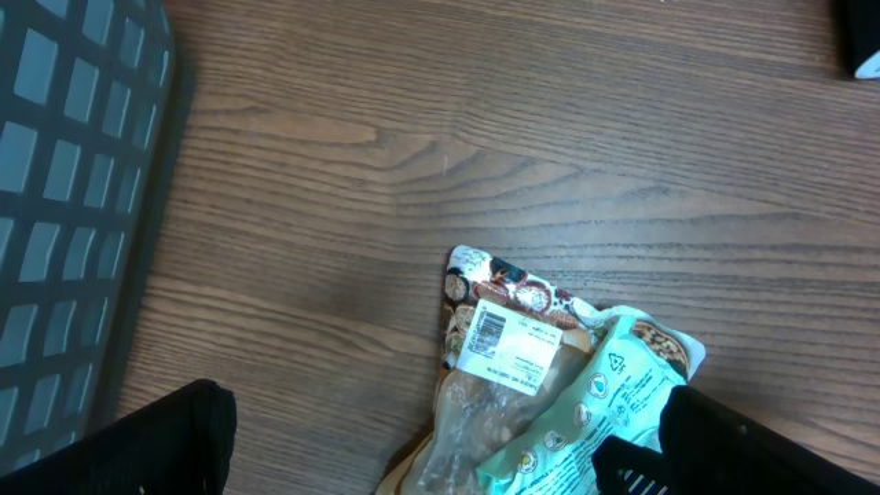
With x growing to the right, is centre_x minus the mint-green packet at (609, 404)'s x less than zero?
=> Yes.
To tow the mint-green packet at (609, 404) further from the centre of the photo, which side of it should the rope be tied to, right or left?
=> Right.
